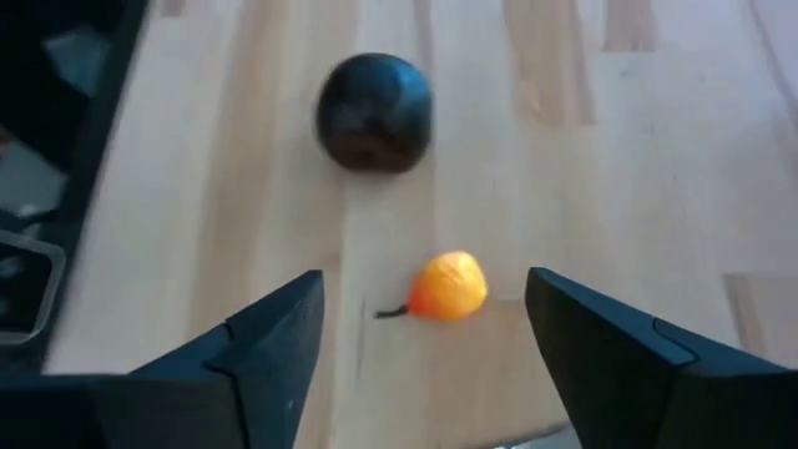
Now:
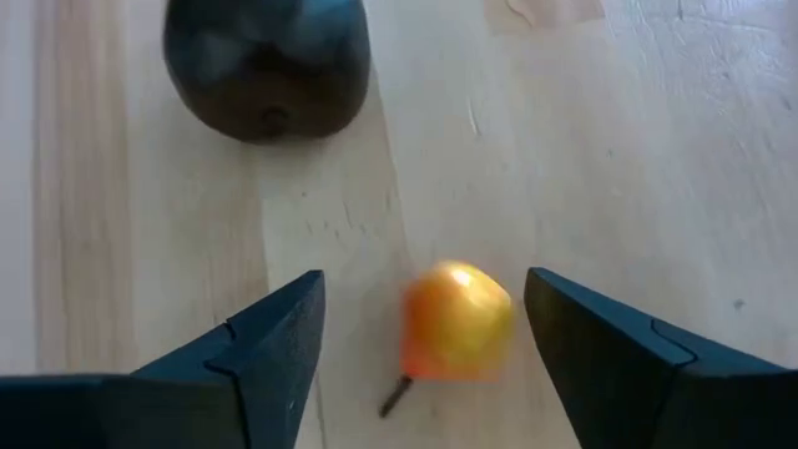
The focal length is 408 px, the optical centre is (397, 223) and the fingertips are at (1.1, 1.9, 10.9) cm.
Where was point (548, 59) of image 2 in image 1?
[550, 147]
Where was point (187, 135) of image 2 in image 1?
[307, 160]
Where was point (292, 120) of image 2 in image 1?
[376, 160]
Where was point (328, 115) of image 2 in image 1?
[398, 161]
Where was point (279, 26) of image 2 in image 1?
[384, 109]
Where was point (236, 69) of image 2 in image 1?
[355, 128]
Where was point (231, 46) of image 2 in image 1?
[355, 116]
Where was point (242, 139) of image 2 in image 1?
[348, 168]
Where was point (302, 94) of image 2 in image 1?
[388, 147]
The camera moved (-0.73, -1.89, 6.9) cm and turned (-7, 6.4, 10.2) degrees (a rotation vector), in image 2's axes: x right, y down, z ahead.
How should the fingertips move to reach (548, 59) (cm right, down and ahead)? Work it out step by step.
Match in image 1: (550, 147)
Lens distortion: small
Without the rotation = (550, 147) rotated by (7, -6.4, -10.2) degrees = (484, 75)
Shift in x = 484 - 548 = -64 px
Pixels from centre = 484 - 397 = 87 px
Depth = (focal length * move right - pixels from centre * move ahead) / shift = (408 * (-0.73) - 87 * 6.9) / (-64) = (-297.84 - 600.3) / (-64) = -898.14 / (-64) = 14.0 cm
Right of the camera = (x - centre x) * depth / focal length = (548 - 397) * 14.0 / 408 = 5.2 cm
Down from the camera = (y - centre y) * depth / focal length = (59 - 223) * 14.0 / 408 = -5.6 cm
Offset = (right, down, depth) - fingertips = (5.2, -5.6, 14.0) - (1.1, 1.9, 10.9) = (4.1, -7.5, 3.1) cm
Between the fingers? no
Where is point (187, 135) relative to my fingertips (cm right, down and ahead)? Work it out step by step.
Match in image 1: (307, 160)
Lens distortion: small
Without the rotation = (307, 160) rotated by (7, -6.4, -10.2) degrees = (240, 127)
Shift in x = 240 - 187 = 53 px
Pixels from centre = 240 - 397 = -157 px
Depth = (focal length * move right - pixels from centre * move ahead) / shift = (408 * (-0.73) - (-157) * 6.9) / 53 = (-297.84 - (-1083.3)) / 53 = 785.46 / 53 = 14.8 cm
Right of the camera = (x - centre x) * depth / focal length = (187 - 397) * 14.8 / 408 = -7.6 cm
Down from the camera = (y - centre y) * depth / focal length = (135 - 223) * 14.8 / 408 = -3.2 cm
Offset = (right, down, depth) - fingertips = (-7.6, -3.2, 14.8) - (1.1, 1.9, 10.9) = (-8.7, -5.1, 3.9) cm
Between the fingers? no
